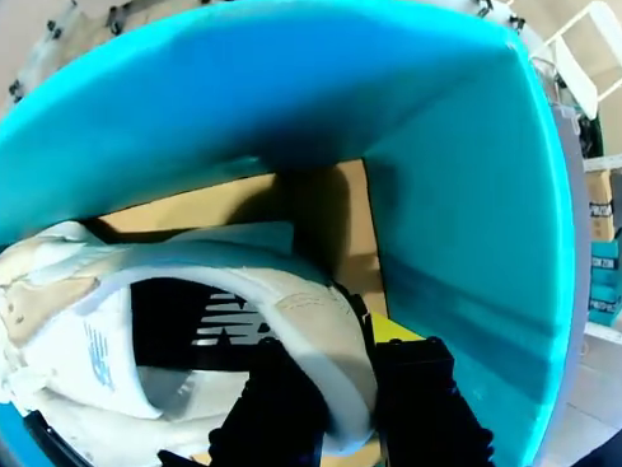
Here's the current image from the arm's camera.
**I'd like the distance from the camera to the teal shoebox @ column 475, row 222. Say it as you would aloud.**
seven centimetres

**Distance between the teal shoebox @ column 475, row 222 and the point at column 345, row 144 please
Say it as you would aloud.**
seven centimetres

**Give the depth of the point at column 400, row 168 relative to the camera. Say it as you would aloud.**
twelve centimetres

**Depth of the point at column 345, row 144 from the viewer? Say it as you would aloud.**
twelve centimetres

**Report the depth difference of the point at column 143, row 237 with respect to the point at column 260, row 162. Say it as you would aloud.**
three centimetres

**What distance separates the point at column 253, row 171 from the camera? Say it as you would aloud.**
fifteen centimetres

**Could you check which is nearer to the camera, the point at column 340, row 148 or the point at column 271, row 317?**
the point at column 271, row 317

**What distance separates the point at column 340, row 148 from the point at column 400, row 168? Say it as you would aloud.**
three centimetres

